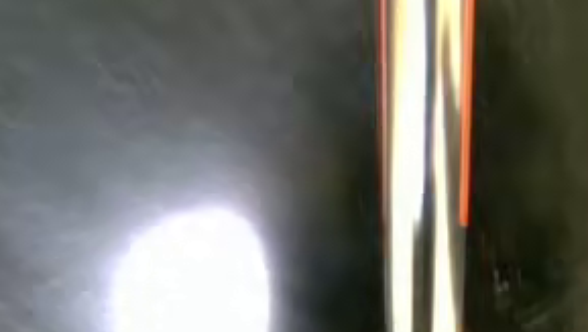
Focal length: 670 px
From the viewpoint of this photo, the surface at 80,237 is 4.3 in away.
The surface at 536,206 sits 3.7 in from the camera.
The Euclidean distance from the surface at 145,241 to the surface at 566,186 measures 2.5 in.
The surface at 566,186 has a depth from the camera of 3.7 in.
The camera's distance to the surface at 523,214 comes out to 3.7 in.
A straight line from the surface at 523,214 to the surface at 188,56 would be 2.1 in long.
